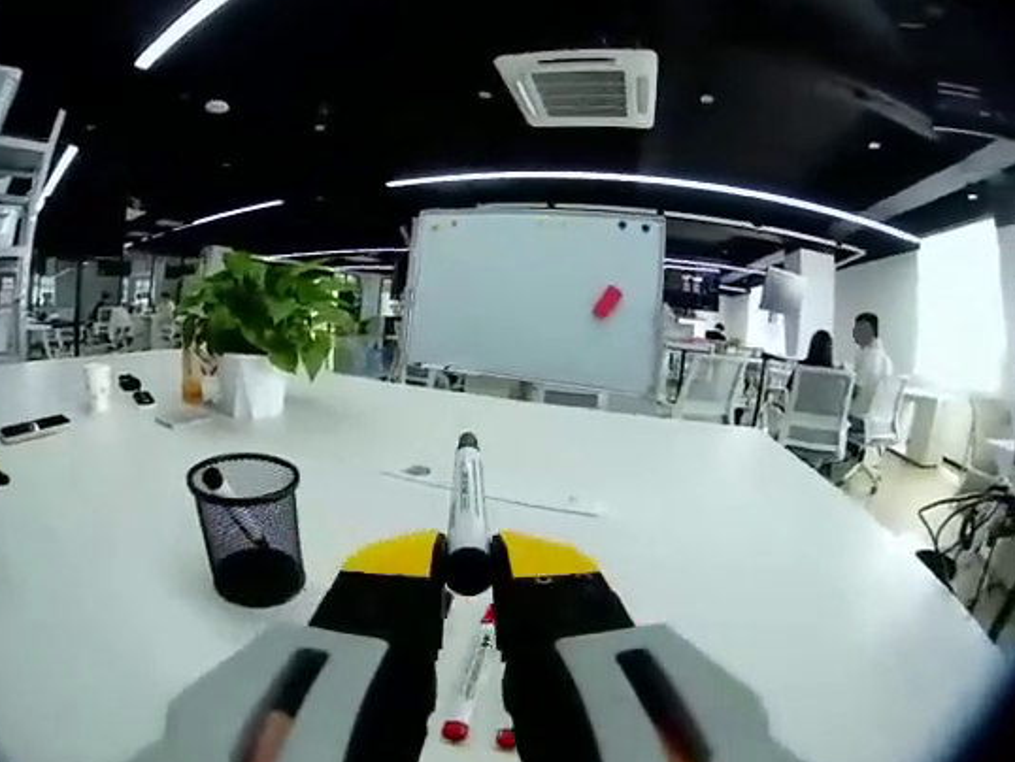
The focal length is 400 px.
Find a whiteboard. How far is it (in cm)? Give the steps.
Location: (532, 298)
Endpoints: (527, 380), (542, 207)
Apparent span = sqrt((542 - 527)^2 + (380 - 207)^2) = 174 px
Real span ≈ 60.3 cm
Distance = focal length * real span / apparent span = 400 * 60.3 / 174 = 138.6 cm
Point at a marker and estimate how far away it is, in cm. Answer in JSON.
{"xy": [466, 508], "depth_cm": 13.0}
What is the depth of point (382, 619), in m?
0.062
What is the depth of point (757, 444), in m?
0.679
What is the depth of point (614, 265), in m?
1.197
